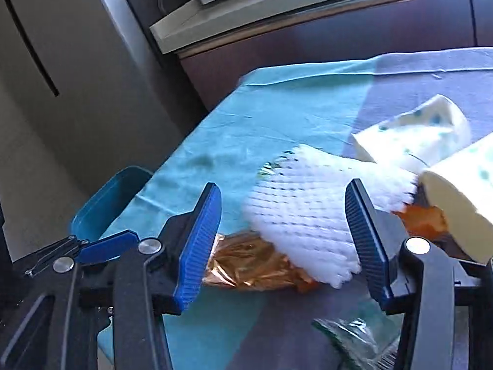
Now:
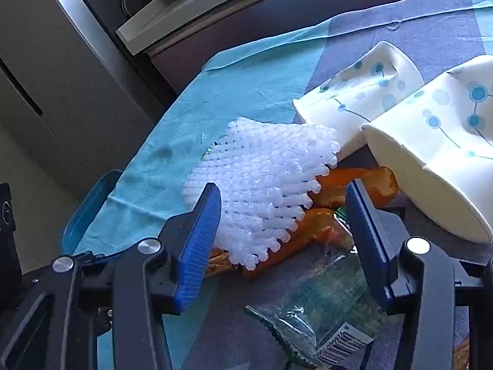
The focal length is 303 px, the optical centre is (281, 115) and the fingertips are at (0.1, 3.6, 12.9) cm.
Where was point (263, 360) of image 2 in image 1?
[312, 368]
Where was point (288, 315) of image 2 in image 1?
[352, 327]
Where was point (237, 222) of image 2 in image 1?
[311, 244]
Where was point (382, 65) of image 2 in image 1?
[440, 117]
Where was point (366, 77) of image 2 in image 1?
[424, 126]
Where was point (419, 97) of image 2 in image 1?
[474, 153]
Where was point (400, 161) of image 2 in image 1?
[455, 205]
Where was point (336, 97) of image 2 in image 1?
[399, 141]
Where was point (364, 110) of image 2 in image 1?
[425, 157]
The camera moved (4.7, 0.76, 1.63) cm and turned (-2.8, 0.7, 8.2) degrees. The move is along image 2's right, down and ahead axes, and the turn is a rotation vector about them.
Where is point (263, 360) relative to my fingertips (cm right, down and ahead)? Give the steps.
Match in image 1: (312, 368)
Lens distortion: too large to triangulate
Estimated depth ~ 12.2 cm
Right of the camera ~ -1.0 cm
Down from the camera ~ 13.1 cm
From the fingertips = (right, down, depth) - fingertips = (-1.0, 13.1, 12.2) - (0.1, 3.6, 12.9) = (-1.1, 9.5, -0.7) cm
Would closing now pinch that exact spot? no
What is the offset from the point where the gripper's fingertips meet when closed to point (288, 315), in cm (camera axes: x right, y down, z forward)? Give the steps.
Match in image 1: (352, 327)
Lens distortion: too large to triangulate
Estimated depth ~ 11.6 cm
Right of the camera ~ 0.3 cm
Down from the camera ~ 9.1 cm
From the fingertips = (right, down, depth) - fingertips = (0.3, 9.1, 11.6) - (0.1, 3.6, 12.9) = (0.2, 5.5, -1.3) cm
Would closing now pinch that exact spot? no
